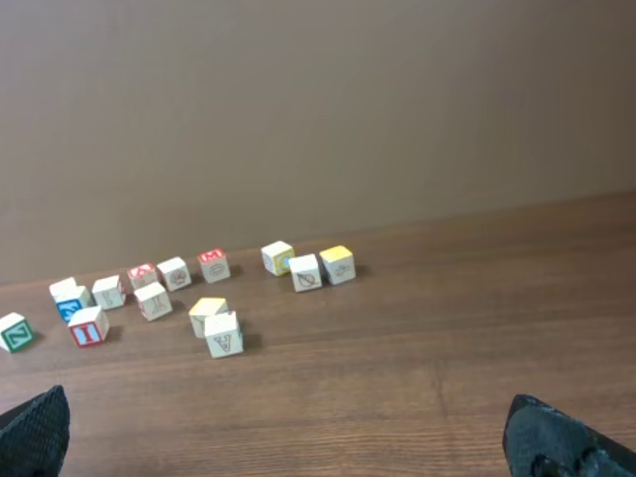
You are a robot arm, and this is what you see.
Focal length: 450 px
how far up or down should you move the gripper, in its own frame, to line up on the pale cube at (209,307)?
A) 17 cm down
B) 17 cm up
A) 17 cm down
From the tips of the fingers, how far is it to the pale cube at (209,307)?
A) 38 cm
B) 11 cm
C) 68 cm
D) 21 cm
A) 38 cm
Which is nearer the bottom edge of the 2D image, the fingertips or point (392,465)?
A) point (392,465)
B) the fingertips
A) point (392,465)
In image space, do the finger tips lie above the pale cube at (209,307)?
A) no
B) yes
A) no
